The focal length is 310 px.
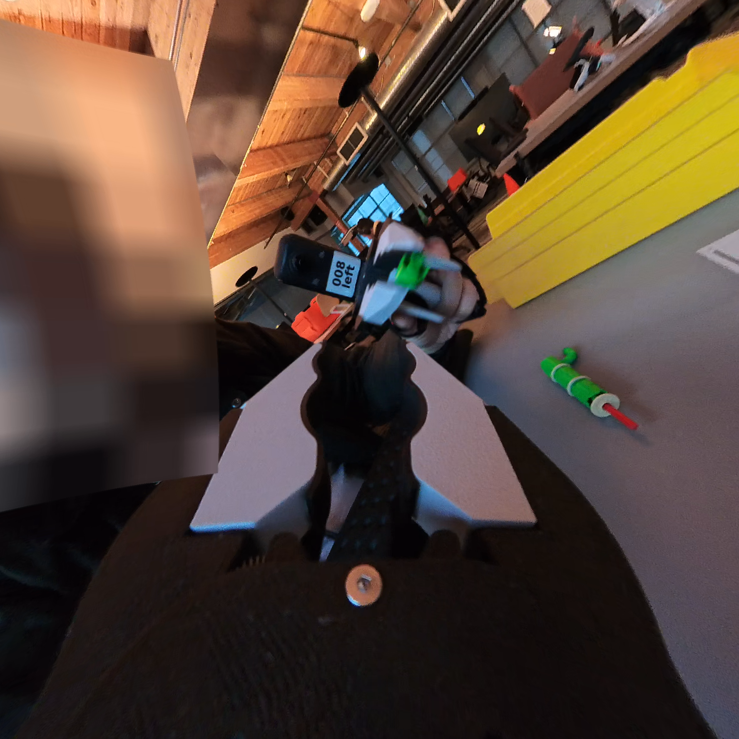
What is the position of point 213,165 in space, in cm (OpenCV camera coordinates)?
(-178.2, -232.8, 354.1)

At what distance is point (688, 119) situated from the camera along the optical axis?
269 millimetres

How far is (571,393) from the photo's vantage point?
9.46 inches

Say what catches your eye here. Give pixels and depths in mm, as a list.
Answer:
- yellow bin (624, 192): 316 mm

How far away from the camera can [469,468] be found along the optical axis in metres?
0.075

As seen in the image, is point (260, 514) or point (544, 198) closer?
point (260, 514)

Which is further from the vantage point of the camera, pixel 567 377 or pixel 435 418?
pixel 567 377

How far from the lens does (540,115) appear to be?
203.0cm

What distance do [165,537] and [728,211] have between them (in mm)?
457

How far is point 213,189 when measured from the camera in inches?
148.78

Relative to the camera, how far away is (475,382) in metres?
0.370

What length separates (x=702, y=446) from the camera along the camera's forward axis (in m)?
0.163

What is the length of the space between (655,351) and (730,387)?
0.186 ft

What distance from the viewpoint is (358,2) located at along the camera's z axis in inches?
155.85

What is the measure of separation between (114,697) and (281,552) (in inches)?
1.00

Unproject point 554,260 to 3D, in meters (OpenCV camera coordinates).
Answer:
(0.226, -0.133, 0.379)

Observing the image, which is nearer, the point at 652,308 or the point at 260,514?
the point at 260,514

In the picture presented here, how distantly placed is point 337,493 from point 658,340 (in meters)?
0.378
